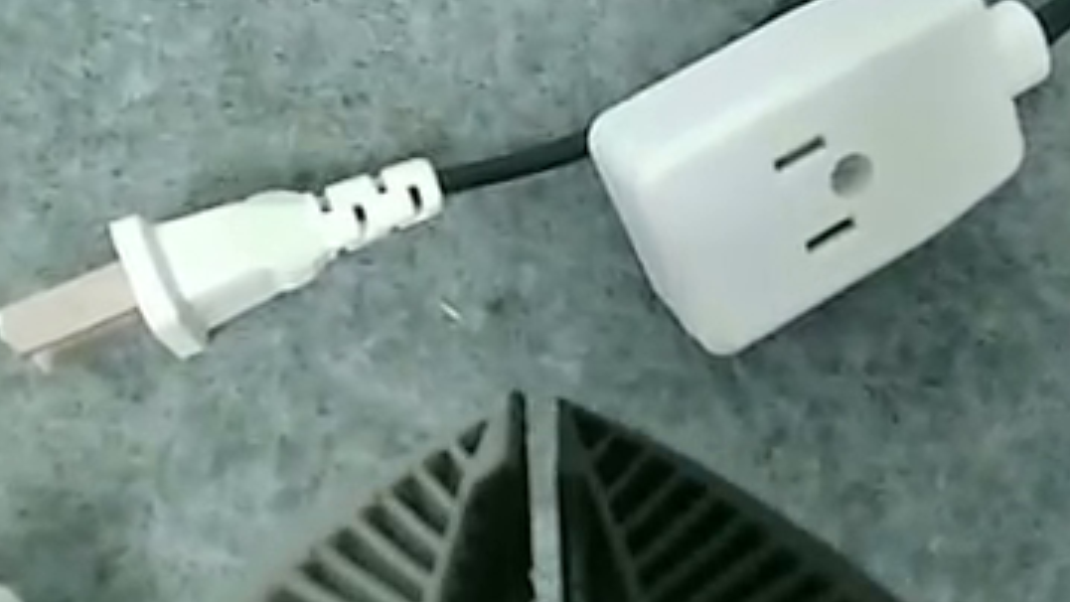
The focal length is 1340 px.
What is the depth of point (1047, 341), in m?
0.182
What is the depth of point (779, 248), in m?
0.159
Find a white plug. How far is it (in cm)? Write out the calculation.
Position in the image: (815, 150)
Edge pixels: (637, 249), (1041, 33)
Apparent span = sqrt((1041 - 637)^2 + (249 - 33)^2) = 458 px
Real span: about 5.8 cm
Distance from the camera = focal length * real span / apparent span = 1340 * 5.8 / 458 = 17.0 cm
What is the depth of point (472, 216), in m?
0.178
